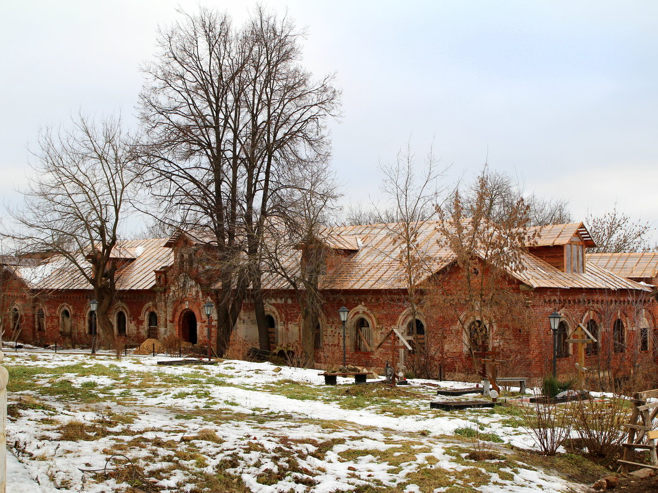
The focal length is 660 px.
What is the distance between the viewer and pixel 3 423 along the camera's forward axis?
151 inches

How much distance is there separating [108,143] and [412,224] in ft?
45.9

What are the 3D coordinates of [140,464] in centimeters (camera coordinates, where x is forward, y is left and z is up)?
(747, 213, -248)

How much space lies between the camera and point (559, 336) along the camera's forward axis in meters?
23.4

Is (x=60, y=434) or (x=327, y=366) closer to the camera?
(x=60, y=434)

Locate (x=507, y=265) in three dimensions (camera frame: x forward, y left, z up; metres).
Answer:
(20.24, -5.53, -0.60)

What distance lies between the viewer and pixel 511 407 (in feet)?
43.9

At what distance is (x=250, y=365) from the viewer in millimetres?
20517

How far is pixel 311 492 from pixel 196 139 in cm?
2128

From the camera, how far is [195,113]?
89.1ft

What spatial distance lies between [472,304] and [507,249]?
2096mm

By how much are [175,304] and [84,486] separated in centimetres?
2633

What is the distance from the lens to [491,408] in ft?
44.7

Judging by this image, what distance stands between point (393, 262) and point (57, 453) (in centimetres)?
1984

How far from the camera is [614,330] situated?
25812mm

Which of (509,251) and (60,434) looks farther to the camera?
(509,251)

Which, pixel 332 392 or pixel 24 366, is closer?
pixel 332 392

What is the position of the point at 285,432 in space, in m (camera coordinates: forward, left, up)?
(9.79, 0.65, -2.77)

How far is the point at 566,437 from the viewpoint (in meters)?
9.71

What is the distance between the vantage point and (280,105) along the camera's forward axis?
2753 cm

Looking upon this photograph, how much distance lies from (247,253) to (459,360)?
8927mm

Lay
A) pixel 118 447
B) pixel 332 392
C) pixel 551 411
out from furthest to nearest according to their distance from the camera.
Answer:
pixel 332 392 > pixel 551 411 > pixel 118 447

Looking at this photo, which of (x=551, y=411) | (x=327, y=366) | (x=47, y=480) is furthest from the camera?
(x=327, y=366)
